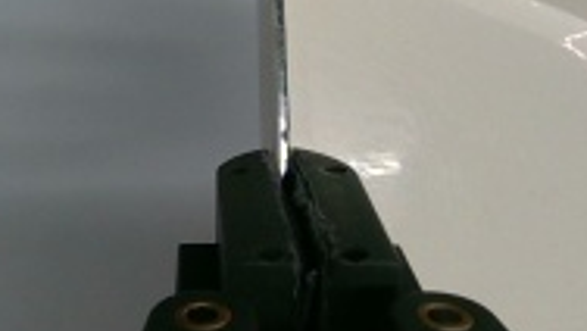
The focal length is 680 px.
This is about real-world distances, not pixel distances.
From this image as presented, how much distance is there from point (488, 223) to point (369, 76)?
52 millimetres

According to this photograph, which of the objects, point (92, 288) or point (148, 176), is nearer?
point (92, 288)

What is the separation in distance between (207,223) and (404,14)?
95mm

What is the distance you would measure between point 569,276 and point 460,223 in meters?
0.040

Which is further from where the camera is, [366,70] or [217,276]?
[366,70]

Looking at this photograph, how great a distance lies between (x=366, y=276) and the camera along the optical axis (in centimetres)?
8.0

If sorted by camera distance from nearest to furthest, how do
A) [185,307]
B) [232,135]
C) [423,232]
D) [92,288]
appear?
[185,307] < [423,232] < [92,288] < [232,135]

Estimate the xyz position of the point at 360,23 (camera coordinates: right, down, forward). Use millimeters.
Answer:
(19, -42, 201)

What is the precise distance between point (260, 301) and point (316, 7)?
0.130 meters

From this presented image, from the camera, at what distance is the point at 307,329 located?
83 millimetres

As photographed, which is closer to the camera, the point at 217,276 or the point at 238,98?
the point at 217,276

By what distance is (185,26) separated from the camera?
26.4 cm

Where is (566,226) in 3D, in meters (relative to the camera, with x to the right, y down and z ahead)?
(0.080, 0.018, 0.210)

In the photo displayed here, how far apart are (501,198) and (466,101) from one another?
0.102 ft

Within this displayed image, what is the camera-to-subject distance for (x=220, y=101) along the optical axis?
10.23 inches

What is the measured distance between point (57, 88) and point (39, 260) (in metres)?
0.060

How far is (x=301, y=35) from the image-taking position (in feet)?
0.615

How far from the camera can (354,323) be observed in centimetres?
8.0

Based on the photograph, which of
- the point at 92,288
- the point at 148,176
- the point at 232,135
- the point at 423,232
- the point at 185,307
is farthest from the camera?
the point at 232,135

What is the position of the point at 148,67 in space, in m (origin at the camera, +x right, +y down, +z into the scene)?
(-0.054, -0.036, 0.246)

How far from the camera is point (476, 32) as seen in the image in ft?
0.744

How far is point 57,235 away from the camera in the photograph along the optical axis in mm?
202

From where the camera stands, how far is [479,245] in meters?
0.190
